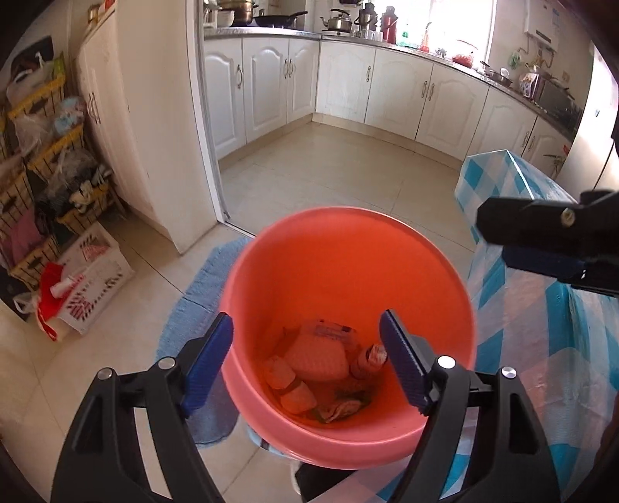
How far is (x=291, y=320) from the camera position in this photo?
36.1 centimetres

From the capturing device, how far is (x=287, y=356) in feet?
1.06

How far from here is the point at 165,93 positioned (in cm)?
45.3

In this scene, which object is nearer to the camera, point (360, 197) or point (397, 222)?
point (397, 222)

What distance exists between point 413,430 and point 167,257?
0.92 metres

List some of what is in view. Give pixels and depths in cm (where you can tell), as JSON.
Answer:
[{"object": "white basket", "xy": [93, 279]}, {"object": "orange plastic bucket", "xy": [348, 217], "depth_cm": 23.6}, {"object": "blue mat", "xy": [194, 310], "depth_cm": 18.6}]

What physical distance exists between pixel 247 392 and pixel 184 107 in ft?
2.40

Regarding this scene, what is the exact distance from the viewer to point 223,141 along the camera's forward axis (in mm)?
1071

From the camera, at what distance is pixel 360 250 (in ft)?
0.82

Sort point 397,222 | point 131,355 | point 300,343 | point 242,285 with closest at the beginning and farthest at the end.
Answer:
point 242,285
point 397,222
point 300,343
point 131,355

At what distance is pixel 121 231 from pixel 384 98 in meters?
1.82

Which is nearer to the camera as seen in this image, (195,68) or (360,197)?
(195,68)

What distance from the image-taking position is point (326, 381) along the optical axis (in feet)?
1.01

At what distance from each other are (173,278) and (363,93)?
65.91 inches

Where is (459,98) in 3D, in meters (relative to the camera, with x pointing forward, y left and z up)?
(1.081, -1.016, 1.028)

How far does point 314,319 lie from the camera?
0.37m

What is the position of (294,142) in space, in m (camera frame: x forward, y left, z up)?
(1.473, 0.083, 0.741)

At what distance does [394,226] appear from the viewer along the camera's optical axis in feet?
0.76
